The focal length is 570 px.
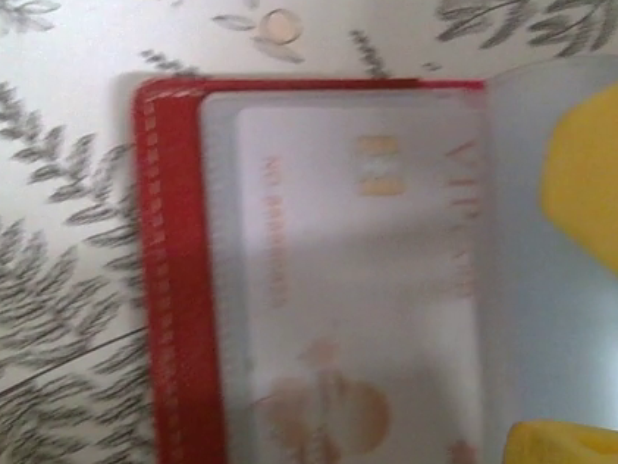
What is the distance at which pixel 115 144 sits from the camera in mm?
105

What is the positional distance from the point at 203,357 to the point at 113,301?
2.0 cm

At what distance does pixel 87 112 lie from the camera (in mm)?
105

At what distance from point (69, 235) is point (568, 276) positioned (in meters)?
0.091

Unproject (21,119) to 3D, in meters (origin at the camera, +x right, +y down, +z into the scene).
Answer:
(-0.053, -0.021, 0.101)

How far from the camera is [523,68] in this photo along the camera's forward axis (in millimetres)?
127

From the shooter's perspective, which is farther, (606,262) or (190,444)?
(190,444)

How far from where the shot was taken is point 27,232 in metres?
0.099

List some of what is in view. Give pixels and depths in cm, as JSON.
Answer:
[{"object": "red stitched card holder", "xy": [178, 322], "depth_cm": 9.9}]

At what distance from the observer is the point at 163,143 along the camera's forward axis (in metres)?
0.101

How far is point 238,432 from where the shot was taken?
0.100m

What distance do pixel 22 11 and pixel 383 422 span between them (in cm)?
10.1

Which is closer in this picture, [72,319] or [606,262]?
[606,262]

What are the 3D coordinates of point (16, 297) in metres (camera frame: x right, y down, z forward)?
(-0.052, 0.012, 0.098)

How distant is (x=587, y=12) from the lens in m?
0.139

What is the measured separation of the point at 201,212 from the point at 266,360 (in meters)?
0.029

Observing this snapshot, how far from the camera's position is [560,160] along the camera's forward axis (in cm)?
8.5
